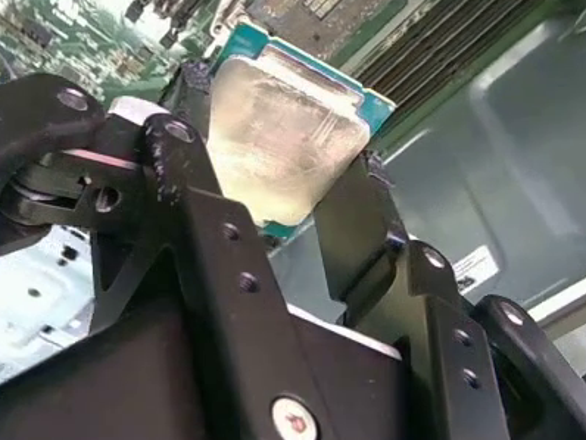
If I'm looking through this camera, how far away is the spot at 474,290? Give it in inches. 9.7
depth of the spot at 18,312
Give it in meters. 0.294
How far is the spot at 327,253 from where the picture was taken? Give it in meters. 0.147
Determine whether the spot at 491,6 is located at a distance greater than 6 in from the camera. Yes
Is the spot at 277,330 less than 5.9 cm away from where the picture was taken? No
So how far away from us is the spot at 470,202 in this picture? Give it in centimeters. 27.4
